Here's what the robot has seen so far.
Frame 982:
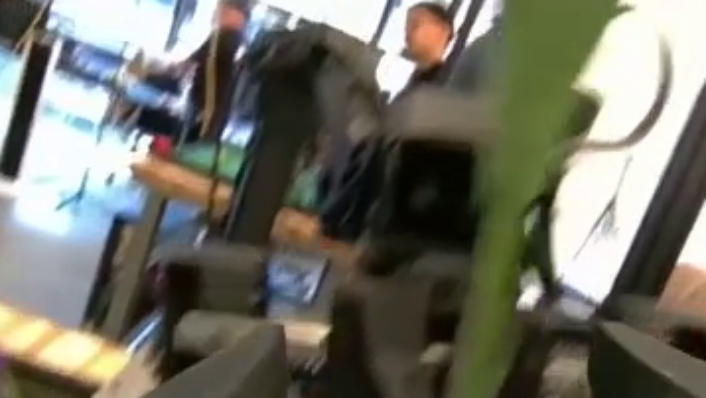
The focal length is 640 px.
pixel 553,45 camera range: 0.10 meters
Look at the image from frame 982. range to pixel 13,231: 3.34 meters
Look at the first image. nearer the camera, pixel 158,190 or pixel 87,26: Pixel 158,190
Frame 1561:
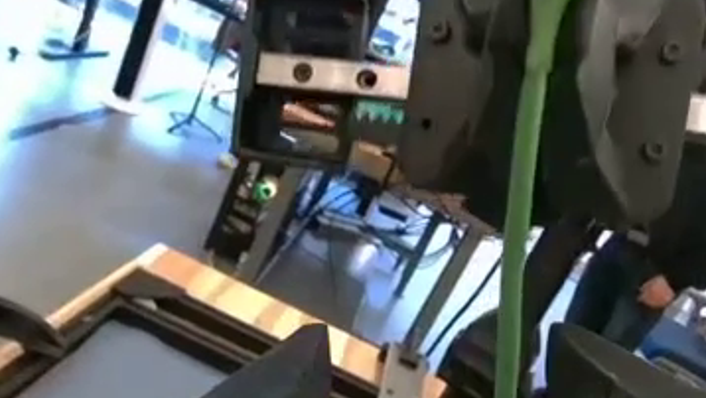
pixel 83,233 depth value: 2.49 meters
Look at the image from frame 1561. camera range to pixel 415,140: 0.18 meters
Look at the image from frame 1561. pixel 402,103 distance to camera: 0.19 meters
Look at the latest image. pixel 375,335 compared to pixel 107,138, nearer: Pixel 375,335
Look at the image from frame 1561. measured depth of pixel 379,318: 2.71 meters
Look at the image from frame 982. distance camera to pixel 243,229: 0.59 meters
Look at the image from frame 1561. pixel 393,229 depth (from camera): 3.52 meters
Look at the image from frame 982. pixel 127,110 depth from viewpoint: 4.45 meters
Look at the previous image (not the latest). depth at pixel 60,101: 4.46 meters
